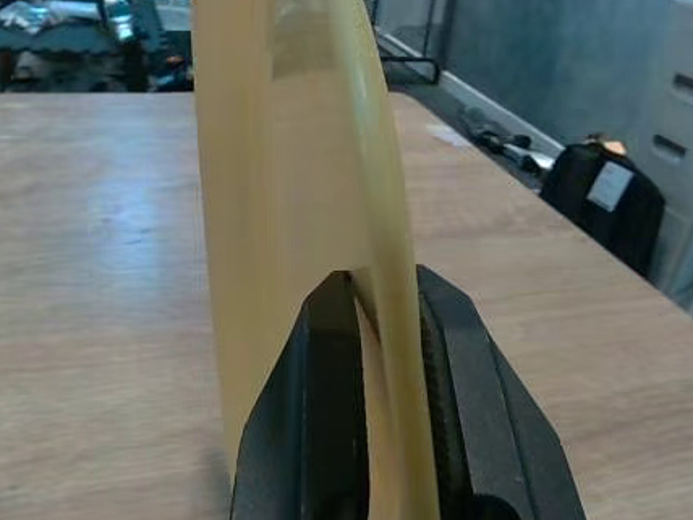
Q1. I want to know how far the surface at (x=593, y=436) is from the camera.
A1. The camera is 31.5 cm from the surface at (x=593, y=436).

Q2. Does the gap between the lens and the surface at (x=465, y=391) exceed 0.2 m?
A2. nope

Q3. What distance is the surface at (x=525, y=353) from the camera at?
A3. The camera is 36.0 cm from the surface at (x=525, y=353).

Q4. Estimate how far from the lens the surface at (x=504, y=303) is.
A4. Approximately 39.6 cm.

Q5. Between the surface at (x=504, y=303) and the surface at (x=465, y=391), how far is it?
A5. Somewhere around 33.1 cm.

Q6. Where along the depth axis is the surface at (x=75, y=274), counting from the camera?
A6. Depth: 37.1 cm.

